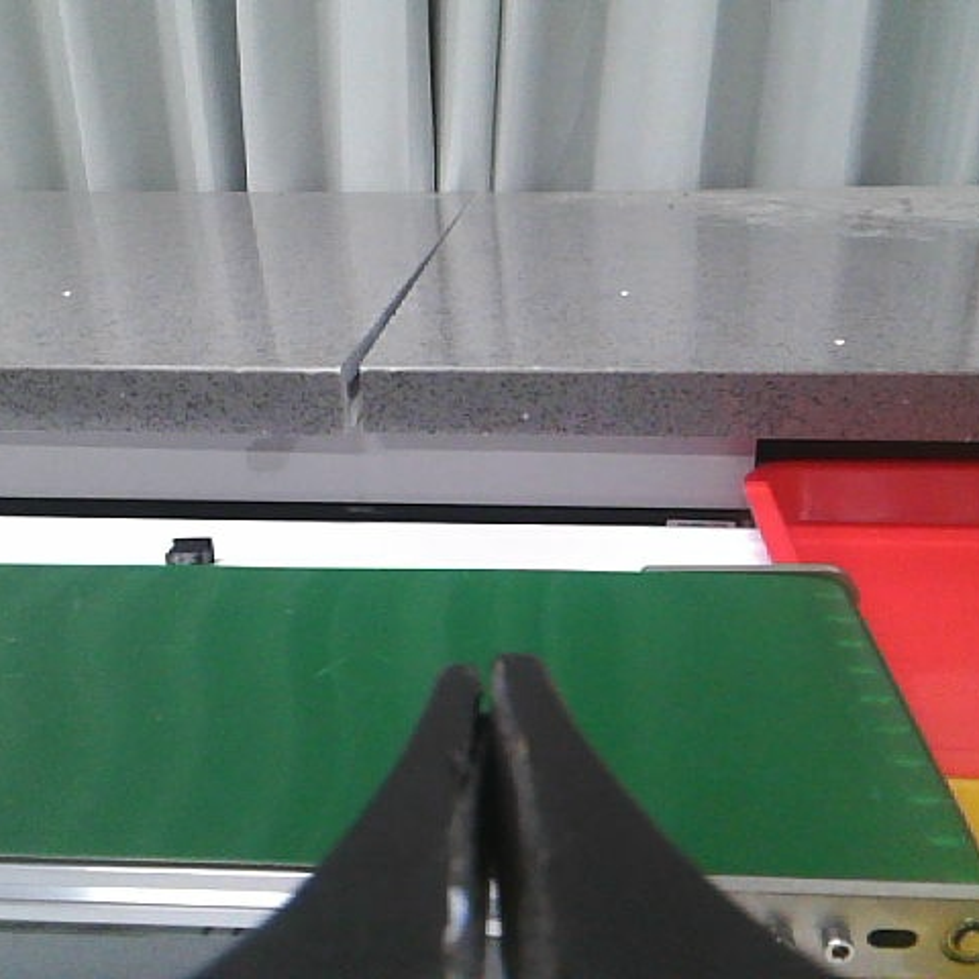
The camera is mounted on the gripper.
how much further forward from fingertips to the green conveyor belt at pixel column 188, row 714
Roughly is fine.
17 cm
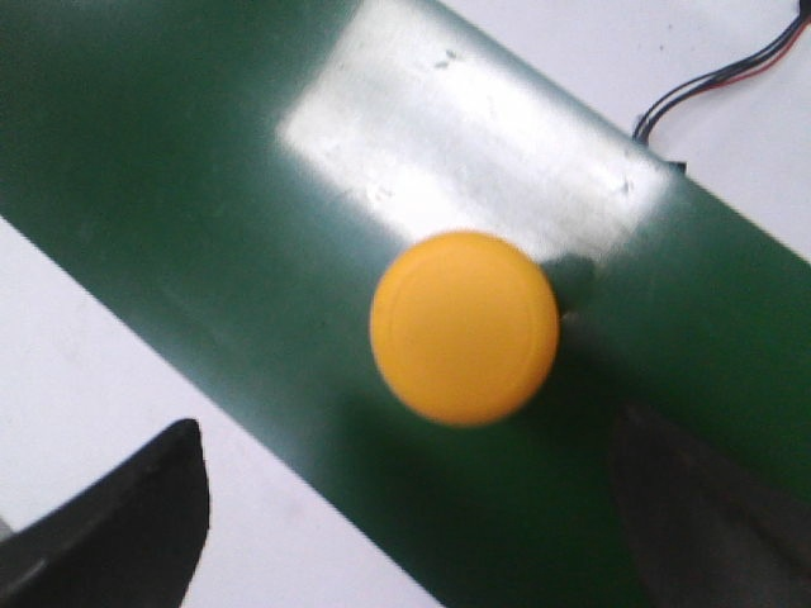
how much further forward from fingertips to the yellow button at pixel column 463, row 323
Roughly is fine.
1 cm
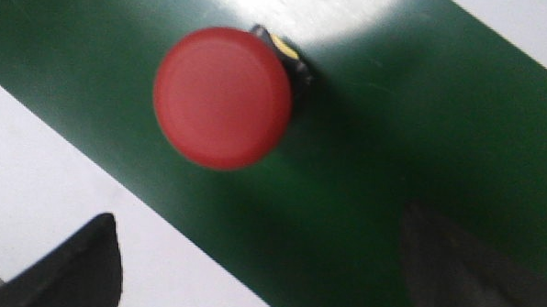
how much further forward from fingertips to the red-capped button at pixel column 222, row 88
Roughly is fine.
1 cm
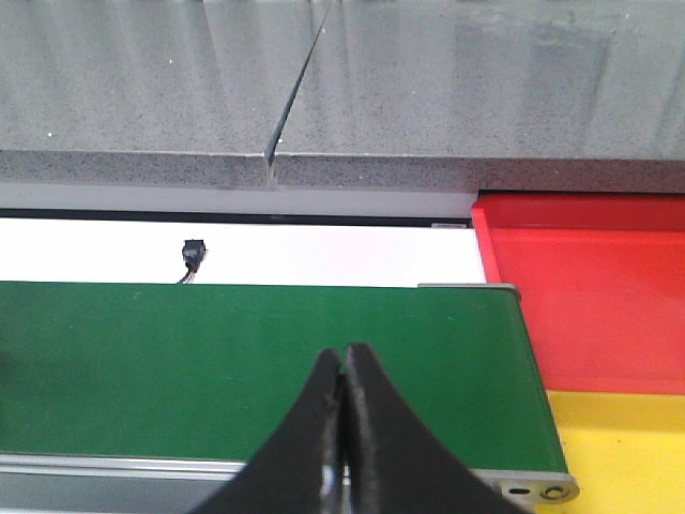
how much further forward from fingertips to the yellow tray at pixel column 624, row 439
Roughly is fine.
21 cm
